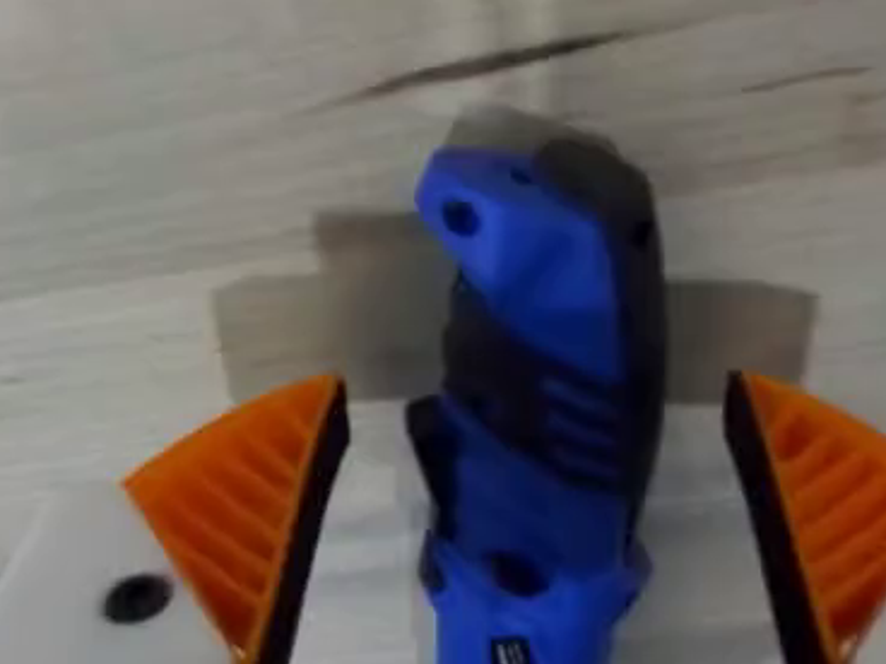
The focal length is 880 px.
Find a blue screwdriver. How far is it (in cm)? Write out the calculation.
Location: (538, 472)
Edges: (416, 447), (654, 458)
Span in pixels = √((654 - 416)² + (458 - 447)²) = 238 px
Physical span ≈ 5.2 cm
Distance from the camera = focal length · physical span / span in pixels = 880 · 5.2 / 238 = 19.2 cm
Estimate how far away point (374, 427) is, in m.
0.224
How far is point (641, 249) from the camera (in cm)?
16.8
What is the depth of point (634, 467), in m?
0.189
